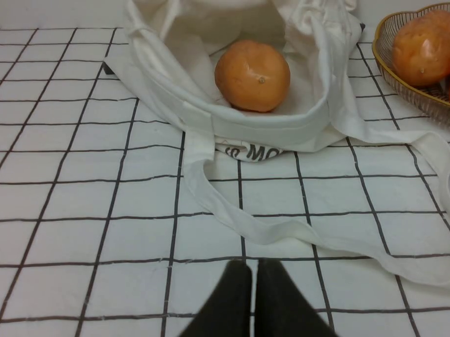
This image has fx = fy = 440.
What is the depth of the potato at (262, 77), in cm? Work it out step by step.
True size ≈ 6.5 cm
Edge pixels: (215, 70), (289, 81)
Size in the image = √((289 - 215)² + (81 - 70)²) = 75 px
Distance = focal length · true size / size in the image = 440 · 6.5 / 75 = 38.1 cm
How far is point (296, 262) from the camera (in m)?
0.290
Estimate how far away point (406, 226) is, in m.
0.313
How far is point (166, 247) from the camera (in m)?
0.297
